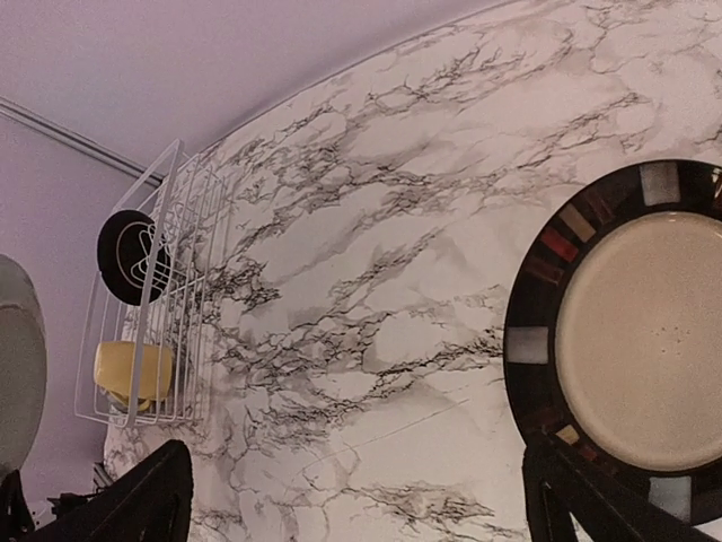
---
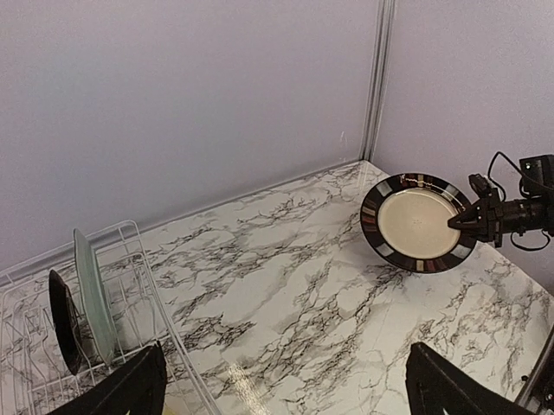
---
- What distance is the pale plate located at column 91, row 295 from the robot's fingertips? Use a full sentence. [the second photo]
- The pale plate located at column 91, row 295 is located 28.6 cm from the end effector's fingertips.
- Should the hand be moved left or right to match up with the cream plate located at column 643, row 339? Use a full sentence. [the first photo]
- To grasp the cream plate located at column 643, row 339, the jaws have to slide right.
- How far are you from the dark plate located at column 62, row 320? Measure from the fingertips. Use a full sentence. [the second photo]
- The distance separating the dark plate located at column 62, row 320 from the fingertips is 35.1 cm.
